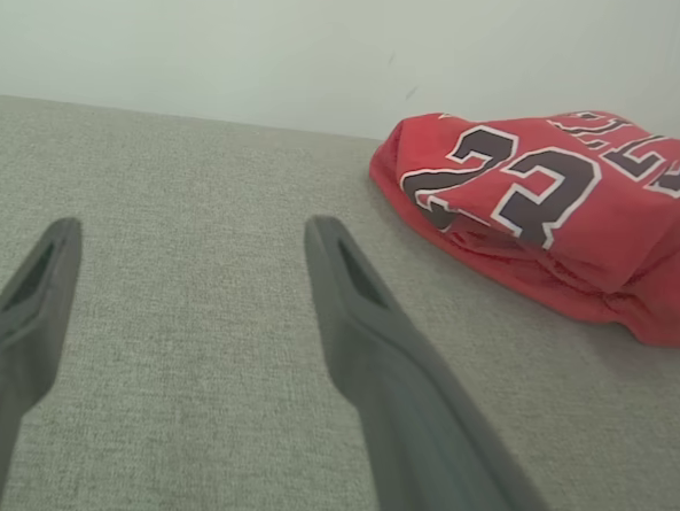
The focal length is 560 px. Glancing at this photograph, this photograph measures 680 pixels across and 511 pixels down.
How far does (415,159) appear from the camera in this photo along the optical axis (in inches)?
13.42

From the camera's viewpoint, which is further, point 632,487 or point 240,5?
point 240,5

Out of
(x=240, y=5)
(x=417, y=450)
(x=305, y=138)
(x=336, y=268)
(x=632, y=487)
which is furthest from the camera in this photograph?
(x=240, y=5)

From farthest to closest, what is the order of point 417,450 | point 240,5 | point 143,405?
point 240,5, point 143,405, point 417,450

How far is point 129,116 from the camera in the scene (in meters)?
0.416

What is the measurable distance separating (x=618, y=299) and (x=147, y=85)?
47.8cm

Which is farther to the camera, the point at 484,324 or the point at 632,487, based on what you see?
the point at 484,324

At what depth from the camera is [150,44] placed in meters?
0.554

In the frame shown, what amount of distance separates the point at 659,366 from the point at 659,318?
2.6 cm

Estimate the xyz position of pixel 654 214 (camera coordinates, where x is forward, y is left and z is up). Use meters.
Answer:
(0.265, -0.127, 0.018)

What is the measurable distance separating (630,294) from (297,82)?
41.9 centimetres

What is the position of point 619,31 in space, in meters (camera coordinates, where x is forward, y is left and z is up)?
(0.684, -0.303, 0.249)

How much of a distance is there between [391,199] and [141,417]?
0.218 m

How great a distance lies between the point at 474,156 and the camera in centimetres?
32.8

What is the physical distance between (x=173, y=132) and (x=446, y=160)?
0.197 meters

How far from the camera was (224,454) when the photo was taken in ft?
0.667

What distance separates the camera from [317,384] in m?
0.240

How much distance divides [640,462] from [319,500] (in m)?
0.140

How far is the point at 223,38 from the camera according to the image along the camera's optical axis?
1.879 ft

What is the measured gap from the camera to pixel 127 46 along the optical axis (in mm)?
548

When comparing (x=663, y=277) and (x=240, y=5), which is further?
(x=240, y=5)

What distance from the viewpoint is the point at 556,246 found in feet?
0.944

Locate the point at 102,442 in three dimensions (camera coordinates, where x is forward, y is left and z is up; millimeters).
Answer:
(190, 84, -69)
